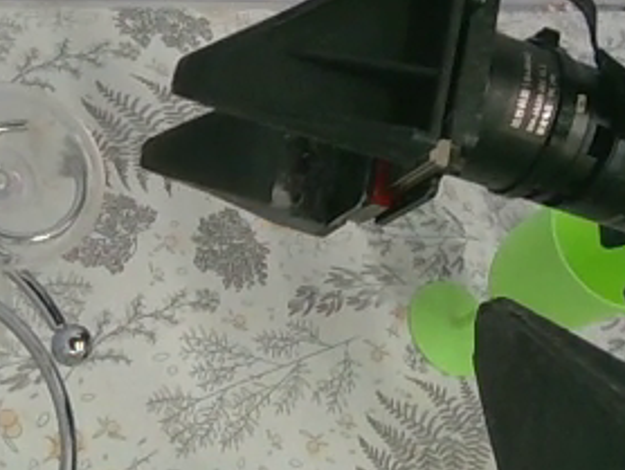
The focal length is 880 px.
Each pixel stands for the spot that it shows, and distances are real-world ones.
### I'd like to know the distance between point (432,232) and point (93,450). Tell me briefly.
Straight line: 32.8 centimeters.

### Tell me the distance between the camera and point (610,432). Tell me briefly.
The depth is 10.1 centimeters.

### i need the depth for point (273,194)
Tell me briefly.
Maybe 34.6 centimeters.

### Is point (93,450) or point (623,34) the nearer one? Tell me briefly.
Point (93,450), it seems.

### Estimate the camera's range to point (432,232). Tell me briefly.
Maybe 71.7 centimeters.

